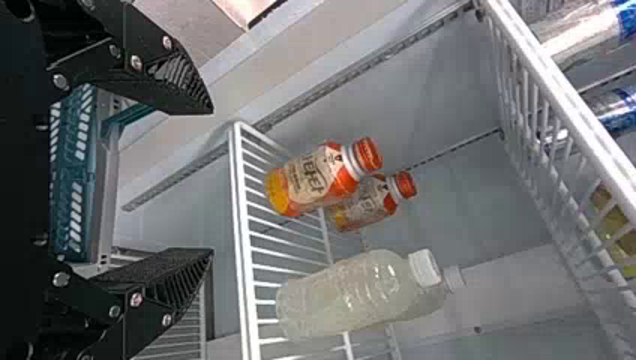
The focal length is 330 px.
the spot at (374, 48) camera distance = 352 millimeters.
the spot at (524, 285) depth (from camera) = 467 millimeters.
the spot at (402, 225) depth = 601 millimeters.
